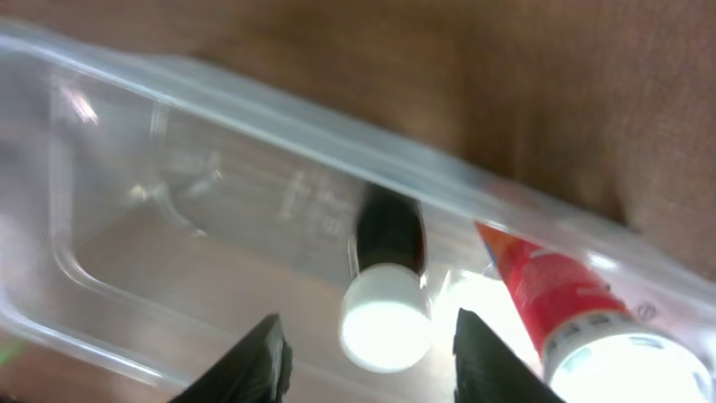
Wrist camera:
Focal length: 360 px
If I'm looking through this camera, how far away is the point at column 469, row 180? From the lens, the point at column 469, row 180 is about 21.4 cm away.
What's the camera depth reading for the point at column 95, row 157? The z-distance from the camera to the point at column 95, row 157 is 24.1 cm.
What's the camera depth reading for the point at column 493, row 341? The point at column 493, row 341 has a depth from the camera of 7.5 cm.
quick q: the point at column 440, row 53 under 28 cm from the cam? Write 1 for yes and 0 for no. 1
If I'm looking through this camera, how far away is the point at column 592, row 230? In this image, the depth of the point at column 592, row 230 is roughly 21.5 cm.
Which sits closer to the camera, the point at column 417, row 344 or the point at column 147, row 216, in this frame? Between the point at column 417, row 344 and the point at column 147, row 216, the lens is nearest to the point at column 417, row 344.
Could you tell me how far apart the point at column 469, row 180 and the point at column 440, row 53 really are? distance from the point at column 469, row 180 to the point at column 440, row 53 is roughly 7.4 cm
